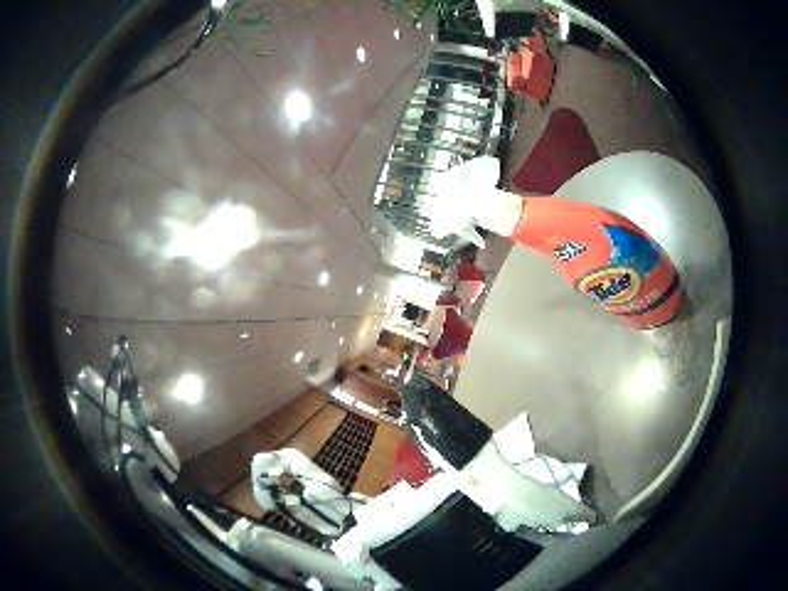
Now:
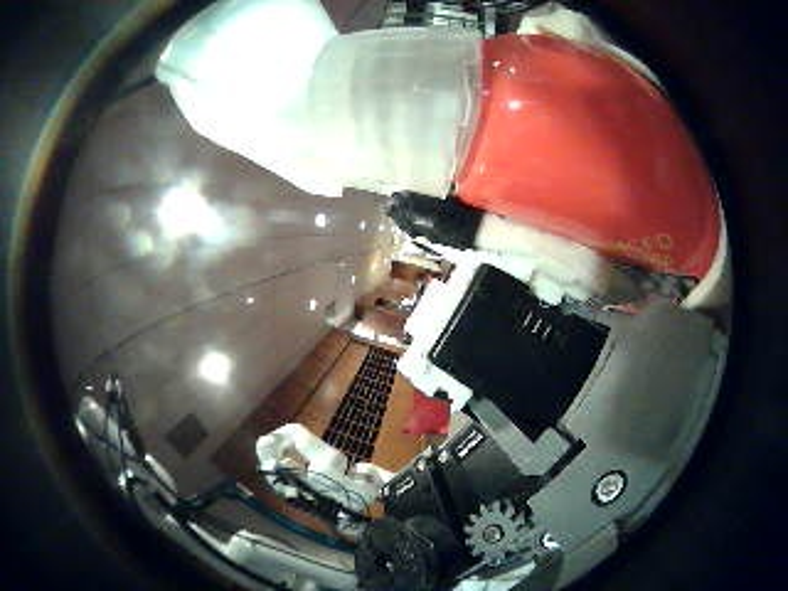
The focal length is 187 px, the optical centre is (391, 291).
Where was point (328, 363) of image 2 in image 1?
[302, 420]
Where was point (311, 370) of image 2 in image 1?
[283, 423]
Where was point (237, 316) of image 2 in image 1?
[224, 346]
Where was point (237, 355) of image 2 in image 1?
[213, 386]
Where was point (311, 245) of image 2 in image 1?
[308, 298]
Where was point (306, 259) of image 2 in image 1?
[302, 312]
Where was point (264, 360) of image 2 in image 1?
[238, 400]
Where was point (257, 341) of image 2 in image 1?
[236, 378]
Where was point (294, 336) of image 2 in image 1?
[272, 384]
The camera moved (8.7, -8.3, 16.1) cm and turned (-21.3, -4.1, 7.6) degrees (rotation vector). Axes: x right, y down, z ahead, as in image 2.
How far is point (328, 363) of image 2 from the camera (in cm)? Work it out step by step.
Match in image 1: (302, 420)
Lens distortion: too large to triangulate
Depth by eye ≈ 400.2 cm
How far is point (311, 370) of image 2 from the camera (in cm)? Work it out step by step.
Match in image 1: (283, 423)
Lens distortion: too large to triangulate
Depth by eye ≈ 369.6 cm
